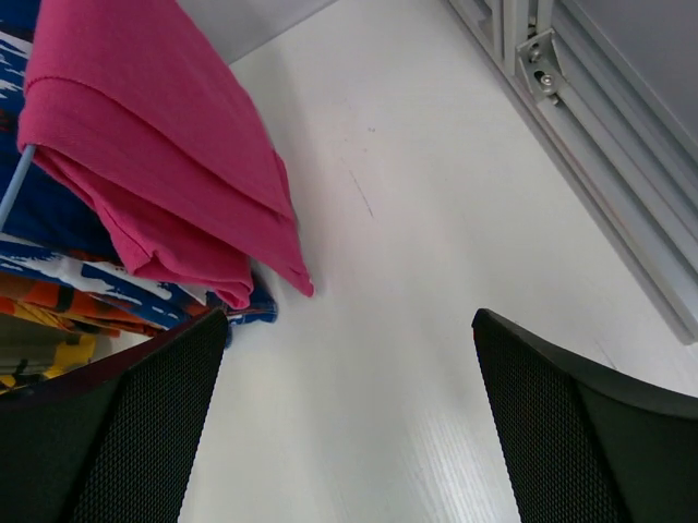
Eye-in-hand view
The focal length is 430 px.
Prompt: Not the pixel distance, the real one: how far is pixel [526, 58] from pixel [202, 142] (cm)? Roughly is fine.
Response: Approx. 30 cm.

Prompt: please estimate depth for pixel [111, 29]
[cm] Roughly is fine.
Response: Approx. 28 cm.

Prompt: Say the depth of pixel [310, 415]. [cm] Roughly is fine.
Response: Approx. 43 cm.

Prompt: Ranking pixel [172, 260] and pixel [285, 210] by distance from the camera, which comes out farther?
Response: Pixel [285, 210].

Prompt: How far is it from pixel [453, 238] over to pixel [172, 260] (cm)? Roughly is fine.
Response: Approx. 27 cm.

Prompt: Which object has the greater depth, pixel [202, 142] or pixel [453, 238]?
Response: Pixel [453, 238].

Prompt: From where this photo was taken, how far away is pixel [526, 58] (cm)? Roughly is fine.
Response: Approx. 40 cm.

